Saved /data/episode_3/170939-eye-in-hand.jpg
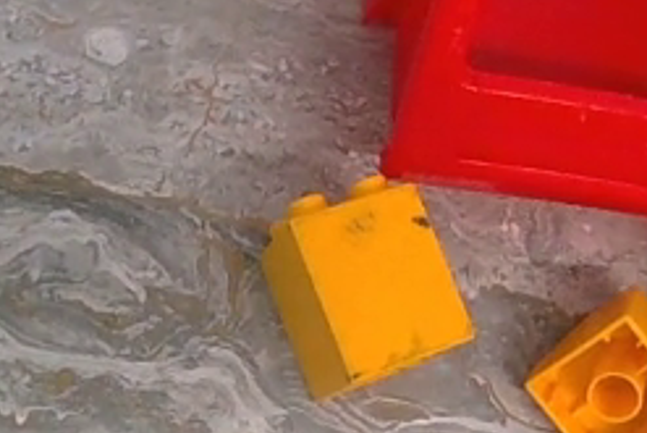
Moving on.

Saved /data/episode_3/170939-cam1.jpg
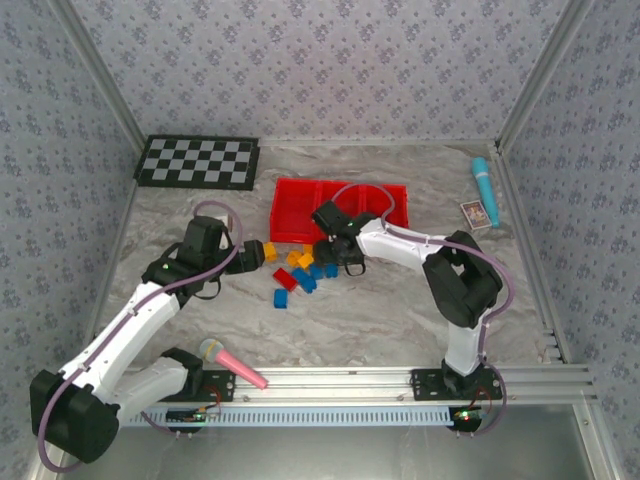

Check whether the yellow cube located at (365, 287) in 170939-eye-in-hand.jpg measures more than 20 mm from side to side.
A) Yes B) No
A
